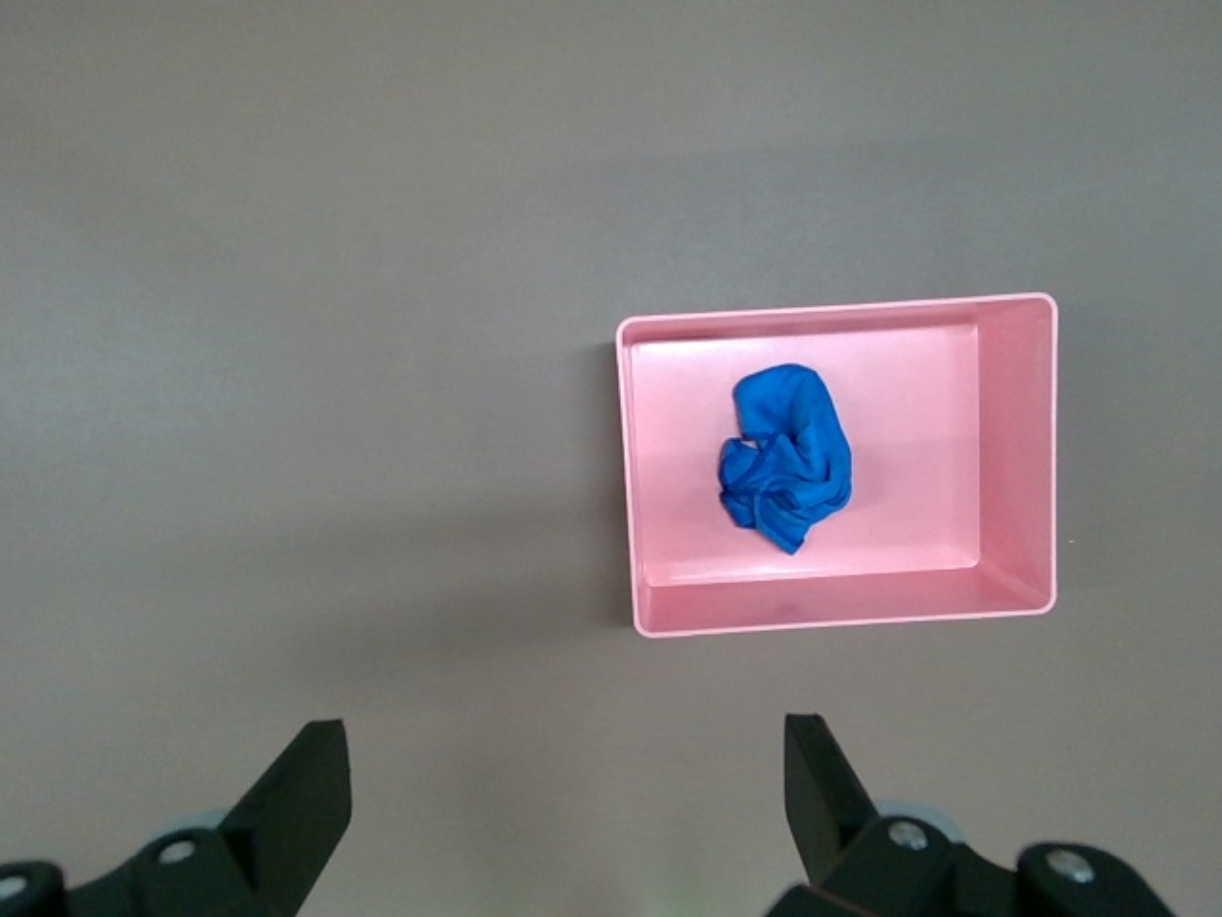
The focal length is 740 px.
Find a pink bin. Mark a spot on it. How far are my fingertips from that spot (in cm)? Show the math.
Where the fingertips would meet: at (567, 730), depth ≈ 16.4 cm
Pink bin: at (944, 383), depth ≈ 63.2 cm
Ahead = object depth - fingertip depth = 63.2 - 16.4 = 46.8 cm
Right of the fingertips ≈ 29.3 cm
Down from the fingertips ≈ -12.7 cm
Distance = √(ahead² + right² + down²) = √(46.8² + 29.3² + (-12.7)²) = 56.7 cm
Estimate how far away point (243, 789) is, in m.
0.687
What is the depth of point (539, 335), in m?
0.636
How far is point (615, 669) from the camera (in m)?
0.668
